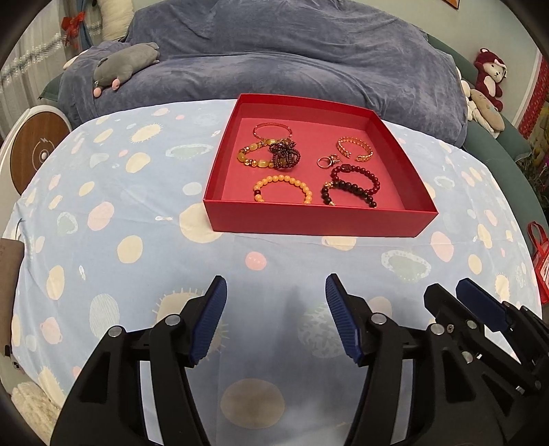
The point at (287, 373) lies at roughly 0.138 m from the camera.
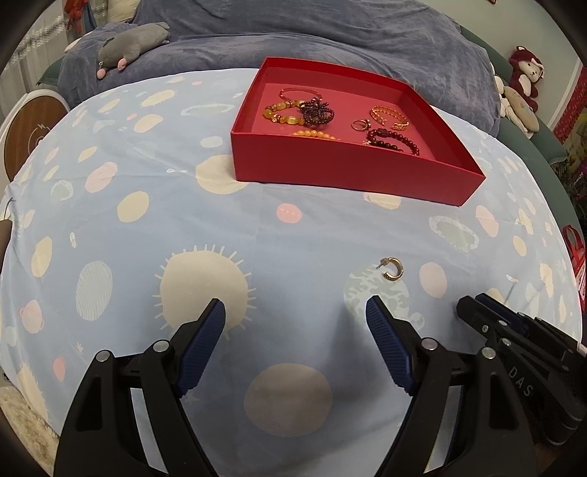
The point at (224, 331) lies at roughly 0.123 m from the camera.
